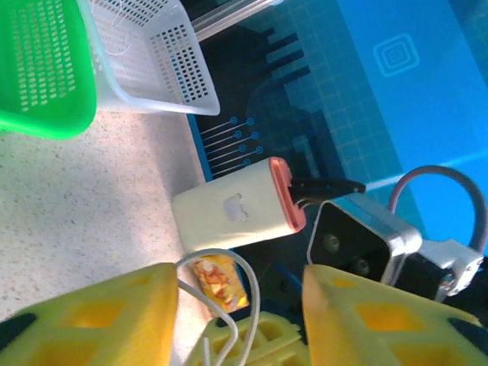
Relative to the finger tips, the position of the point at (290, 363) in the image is lower.
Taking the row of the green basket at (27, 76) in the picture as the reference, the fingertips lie below it.
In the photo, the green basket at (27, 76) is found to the left of the gripper.
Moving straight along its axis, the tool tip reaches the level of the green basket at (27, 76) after 0.31 m.
